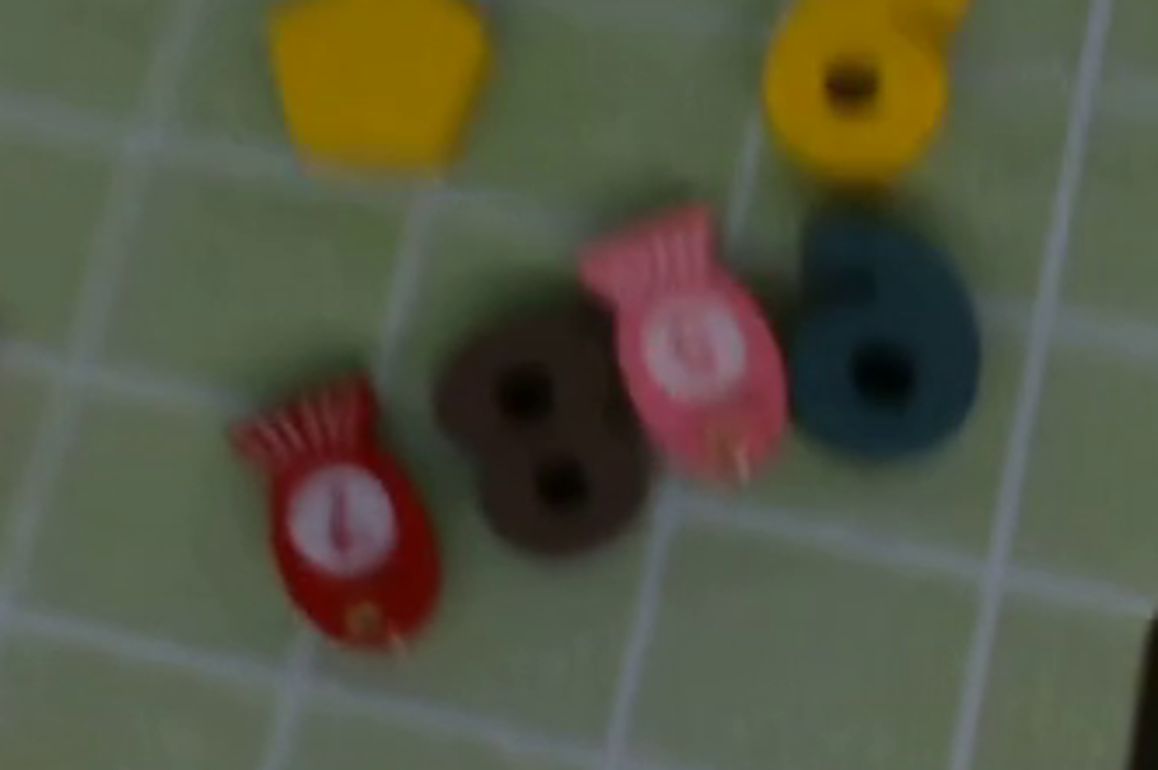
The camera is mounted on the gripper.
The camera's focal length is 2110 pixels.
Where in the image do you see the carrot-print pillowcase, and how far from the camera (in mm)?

not found

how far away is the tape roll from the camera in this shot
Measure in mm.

tape roll not visible

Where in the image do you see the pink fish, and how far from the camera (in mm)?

(694,341), 341mm

